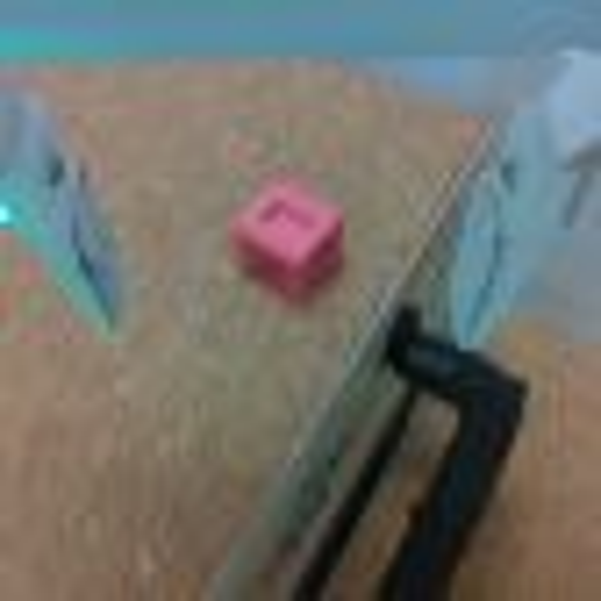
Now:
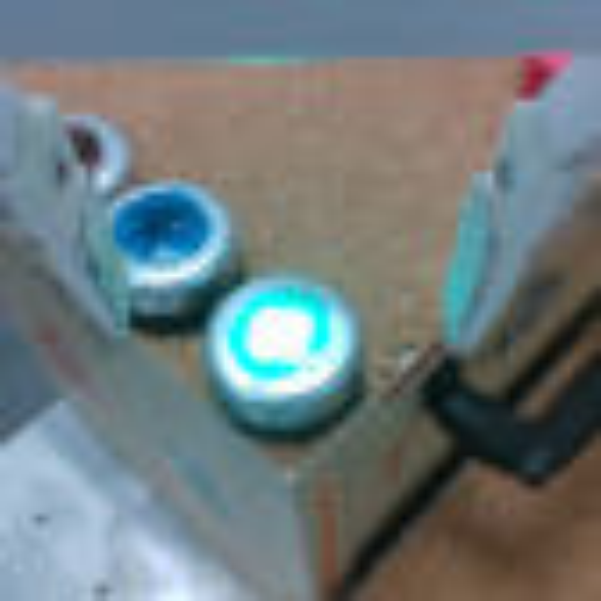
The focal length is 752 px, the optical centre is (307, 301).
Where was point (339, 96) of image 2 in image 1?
[6, 305]
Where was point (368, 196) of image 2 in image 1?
[51, 463]
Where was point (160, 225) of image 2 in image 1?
out of view
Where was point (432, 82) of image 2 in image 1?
[130, 263]
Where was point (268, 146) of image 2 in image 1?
out of view
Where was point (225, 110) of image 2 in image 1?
out of view
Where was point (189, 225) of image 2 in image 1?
out of view
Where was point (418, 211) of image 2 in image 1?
[123, 473]
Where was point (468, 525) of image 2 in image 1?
out of view
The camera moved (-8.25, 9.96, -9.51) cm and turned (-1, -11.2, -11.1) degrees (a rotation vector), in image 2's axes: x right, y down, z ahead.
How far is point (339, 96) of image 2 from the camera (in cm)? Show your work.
Match in image 1: (6, 305)
Lens distortion: small
With the camera's turn undone = (6, 305) rotated by (1, 11.2, 11.1) degrees = (171, 251)
Parallax in x = 171 − 339 = -168 px
Pixels from centre = 171 − 307 = -136 px
Depth = (focal length × move right − pixels from centre × move ahead) ÷ parallax = (752 × (-8.25) − (-136) × (-9.51)) ÷ (-168) = (-6204 − 1293.36) ÷ (-168) = -7497.36 ÷ (-168) = 44.6 cm
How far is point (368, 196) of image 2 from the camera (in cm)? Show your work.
Match in image 1: (51, 463)
Lens distortion: small
With the camera's turn undone = (51, 463) rotated by (1, 11.2, 11.1) degrees = (183, 406)
Parallax in y = 406 − 196 = 210 px
Pixels from centre = 406 − 301 = 105 px
Depth = (focal length × move down − pixels from centre × move ahead) ÷ parallax = (752 × 9.96 − 105 × (-9.51)) ÷ 210 = (7489.92 − (-998.55)) ÷ 210 = 8488.47 ÷ 210 = 40.4 cm
